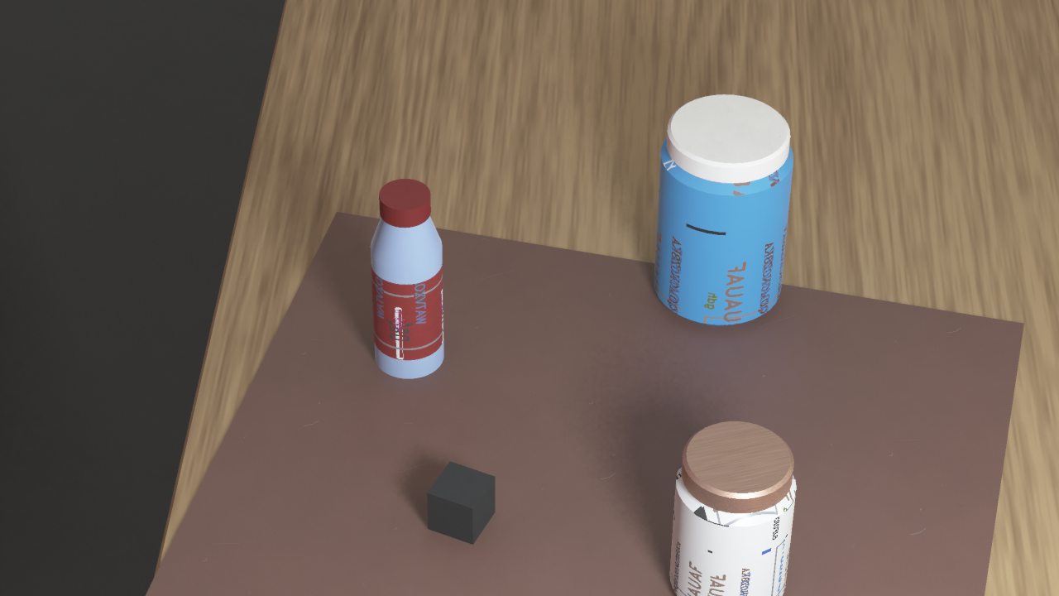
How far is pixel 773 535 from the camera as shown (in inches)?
52.06

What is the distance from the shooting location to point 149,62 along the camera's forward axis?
2.826 metres

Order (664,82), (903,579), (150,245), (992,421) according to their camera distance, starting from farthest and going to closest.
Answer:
1. (150,245)
2. (664,82)
3. (992,421)
4. (903,579)

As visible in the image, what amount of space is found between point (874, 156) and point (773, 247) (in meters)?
0.201

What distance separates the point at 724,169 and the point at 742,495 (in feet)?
0.813

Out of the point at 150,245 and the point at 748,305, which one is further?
the point at 150,245

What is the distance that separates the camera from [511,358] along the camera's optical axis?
1527 millimetres

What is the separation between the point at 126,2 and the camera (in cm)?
291.9

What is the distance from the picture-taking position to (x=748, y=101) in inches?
59.79

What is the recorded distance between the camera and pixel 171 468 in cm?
232.0

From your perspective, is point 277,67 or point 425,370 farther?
point 277,67

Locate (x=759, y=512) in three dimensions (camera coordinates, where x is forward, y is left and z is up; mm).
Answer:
(1311, -121, -113)

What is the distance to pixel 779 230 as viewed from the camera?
1.519 metres

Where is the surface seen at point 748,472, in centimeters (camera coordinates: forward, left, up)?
(131.2, -11.5, -9.2)

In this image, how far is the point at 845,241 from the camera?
1621mm

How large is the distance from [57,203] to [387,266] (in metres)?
1.241

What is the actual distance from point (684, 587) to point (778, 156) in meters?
0.279
